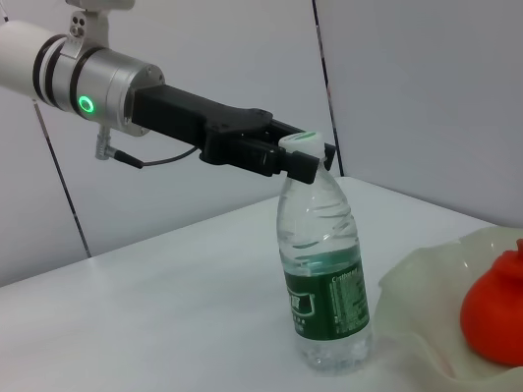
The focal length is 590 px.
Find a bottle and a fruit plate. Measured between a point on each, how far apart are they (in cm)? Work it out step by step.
Bottle: at (319, 240), depth ≈ 42.2 cm
Fruit plate: at (425, 289), depth ≈ 48.8 cm
Gap across the image ≈ 10.0 cm
Depth gap = 48.8 - 42.2 = 6.6 cm
Total distance = √(gap across the image² + depth gap²) = √(10.0² + 6.6²) = 12.0 cm
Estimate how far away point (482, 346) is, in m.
0.431
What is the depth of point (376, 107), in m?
0.824
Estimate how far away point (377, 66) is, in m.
0.787
